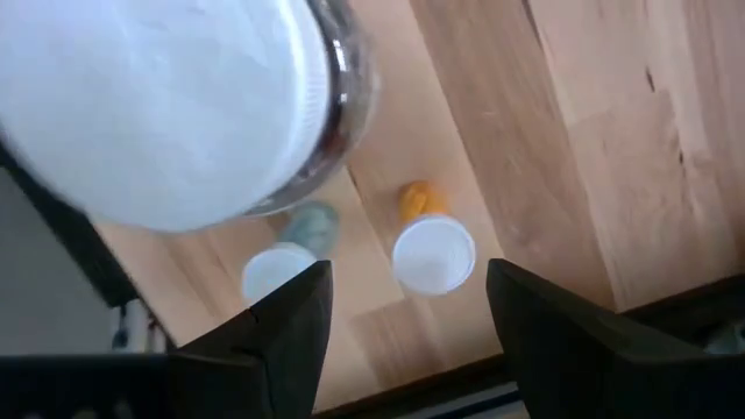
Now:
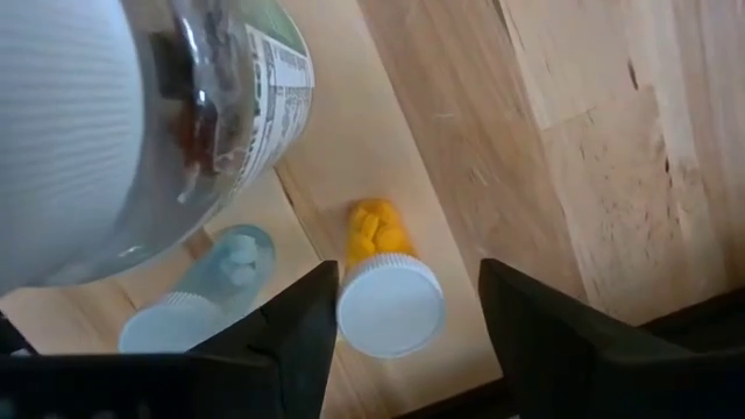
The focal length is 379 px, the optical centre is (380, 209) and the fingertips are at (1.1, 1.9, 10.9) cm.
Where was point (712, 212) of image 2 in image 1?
[724, 200]
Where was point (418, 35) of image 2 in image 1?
[465, 47]
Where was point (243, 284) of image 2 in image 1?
[319, 247]
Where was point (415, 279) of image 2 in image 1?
[454, 231]
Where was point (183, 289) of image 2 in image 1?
[286, 241]
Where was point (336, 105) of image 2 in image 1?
[396, 105]
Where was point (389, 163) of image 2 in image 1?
[437, 152]
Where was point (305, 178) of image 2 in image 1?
[368, 166]
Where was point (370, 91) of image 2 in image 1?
[424, 94]
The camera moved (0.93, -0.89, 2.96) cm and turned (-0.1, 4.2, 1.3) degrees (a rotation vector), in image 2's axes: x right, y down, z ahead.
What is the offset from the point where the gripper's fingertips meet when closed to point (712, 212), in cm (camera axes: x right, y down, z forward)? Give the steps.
Same point in image 1: (724, 200)
Lens distortion: small
Corrected for the turn = (724, 200) rotated by (0.1, -4.2, -1.3) degrees = (676, 193)
Shift in x = 676 − 712 = -36 px
Pixels from centre = 676 − 380 = 296 px
Depth = (focal length × move right − pixels from centre × move ahead) / shift = (379 × 0.93 − 296 × 2.96) / (-36) = (352.47 − 876.16) / (-36) = -523.69 / (-36) = 14.5 cm
Right of the camera ≈ 12.9 cm
Down from the camera ≈ 0.1 cm
Offset = (right, down, depth) − fingertips = (12.9, 0.1, 14.5) − (1.1, 1.9, 10.9) = (11.8, -1.8, 3.6) cm
Between the fingers? no
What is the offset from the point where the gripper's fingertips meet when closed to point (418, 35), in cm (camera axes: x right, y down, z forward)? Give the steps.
Same point in image 1: (465, 47)
Lens distortion: small
Corrected for the turn = (465, 47) rotated by (0.1, -4.2, -1.3) degrees = (433, 47)
Shift in x = 433 − 418 = 15 px
Pixels from centre = 433 − 380 = 53 px
Depth = (focal length × move right − pixels from centre × move ahead) / shift = (379 × 0.93 − 53 × 2.96) / 15 = (352.47 − 156.88) / 15 = 195.59 / 15 = 13.0 cm
Right of the camera = (x − centre x) × depth / focal length = (418 − 380) × 13.0 / 379 = 1.3 cm
Down from the camera = (y − centre y) × depth / focal length = (35 − 209) × 13.0 / 379 = -6.0 cm
Offset = (right, down, depth) − fingertips = (1.3, -6.0, 13.0) − (1.1, 1.9, 10.9) = (0.2, -7.9, 2.1) cm
Between the fingers? no
